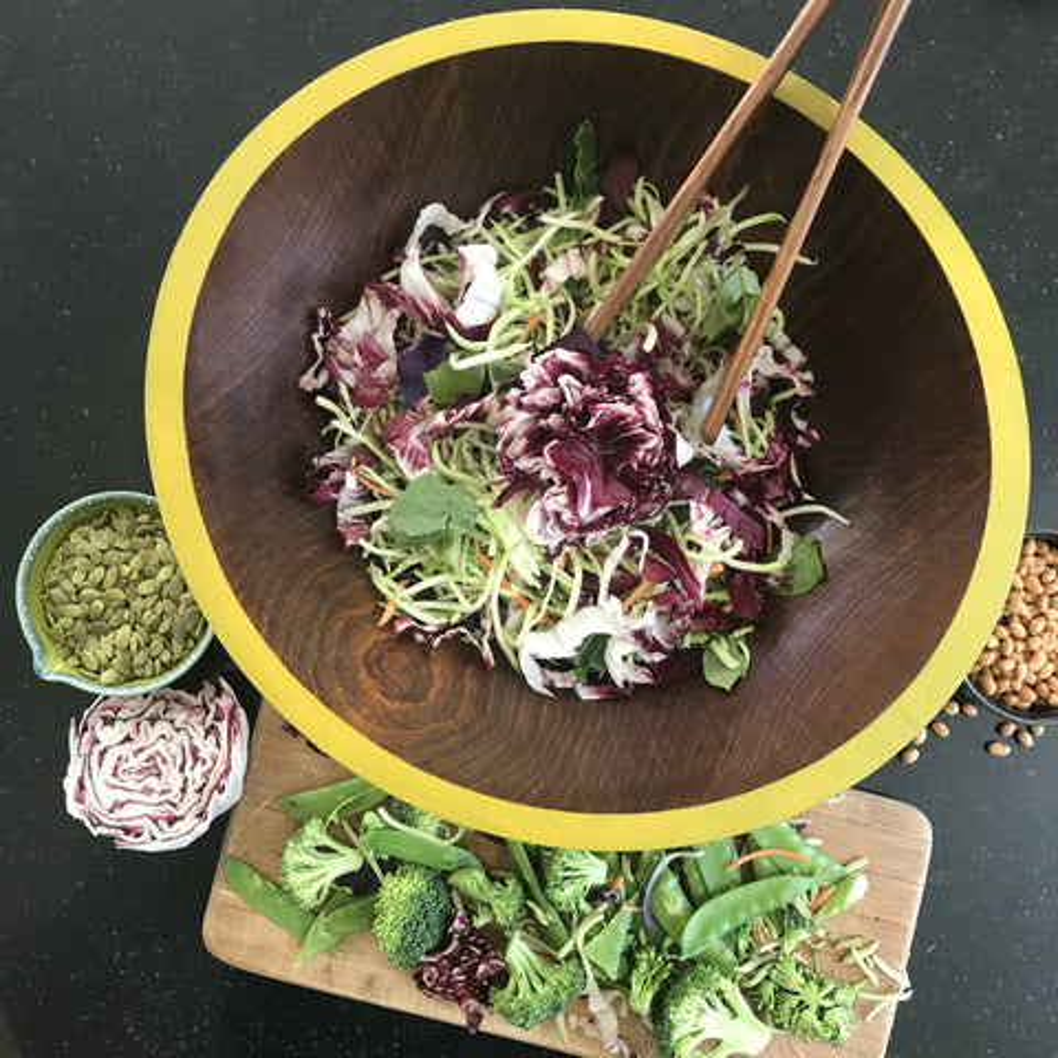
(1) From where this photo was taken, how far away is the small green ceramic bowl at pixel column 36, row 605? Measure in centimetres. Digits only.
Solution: 83.6
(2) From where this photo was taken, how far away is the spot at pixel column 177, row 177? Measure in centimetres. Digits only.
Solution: 88.2
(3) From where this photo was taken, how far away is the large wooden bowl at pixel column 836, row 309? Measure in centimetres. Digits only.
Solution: 73.6
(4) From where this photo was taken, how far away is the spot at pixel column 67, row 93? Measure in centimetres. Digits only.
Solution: 88.5
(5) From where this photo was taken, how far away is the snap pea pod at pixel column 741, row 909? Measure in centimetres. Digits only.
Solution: 82.0
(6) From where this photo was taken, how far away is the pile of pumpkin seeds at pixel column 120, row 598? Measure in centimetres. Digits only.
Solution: 83.4
